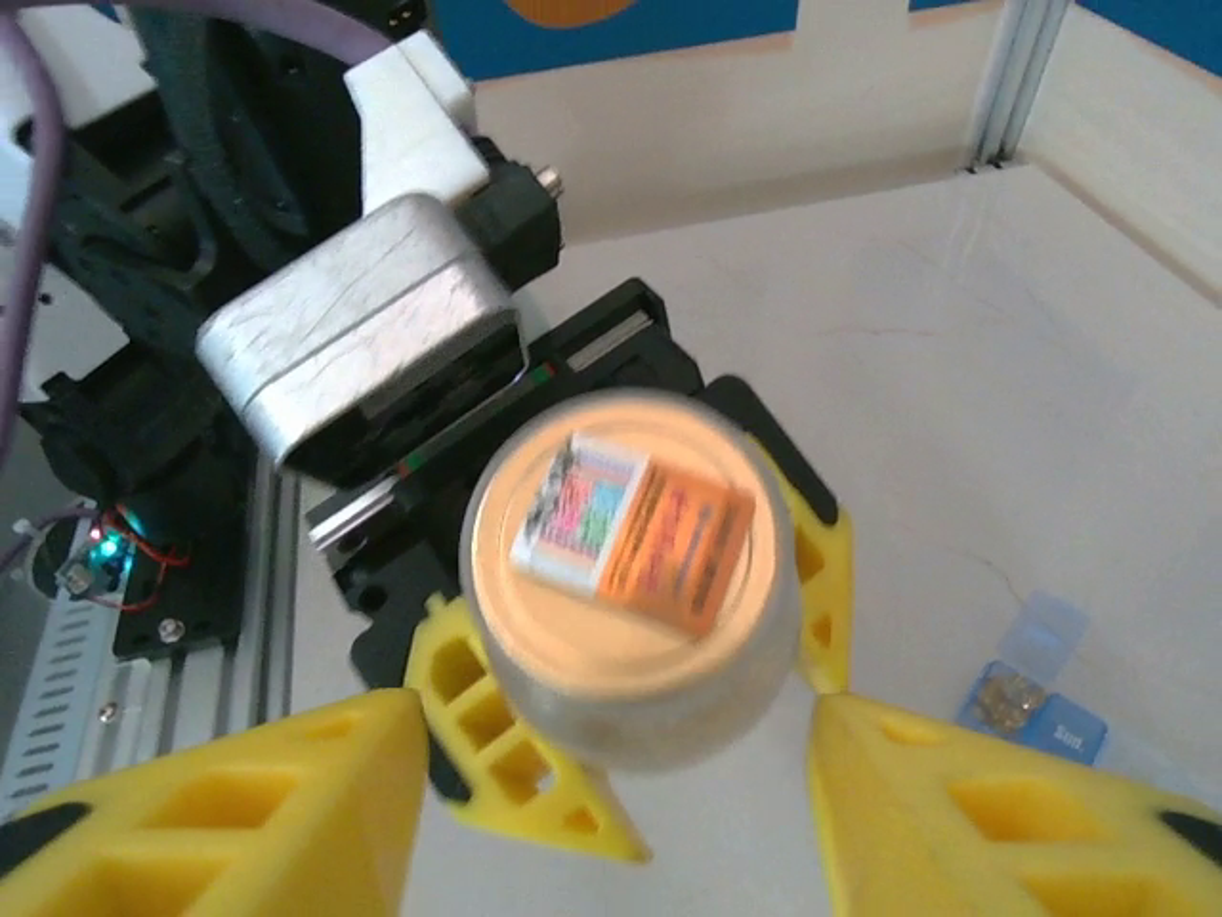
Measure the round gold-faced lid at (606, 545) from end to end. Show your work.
Actual size ≈ 3.7 cm
Endpoints: (464, 545), (776, 545)
Size in pixels = 776 - 464 = 312 px
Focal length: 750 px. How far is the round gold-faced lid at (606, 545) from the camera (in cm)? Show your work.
Distance from the camera = focal length · actual size / size in pixels = 750 · 3.7 / 312 = 8.9 cm
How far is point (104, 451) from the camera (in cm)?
38.5
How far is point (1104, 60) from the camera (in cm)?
65.1
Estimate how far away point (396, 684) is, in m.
0.146
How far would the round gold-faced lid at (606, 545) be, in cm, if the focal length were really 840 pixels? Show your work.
Distance from the camera = focal length · actual size / size in pixels = 840 · 3.7 / 312 = 10.0 cm
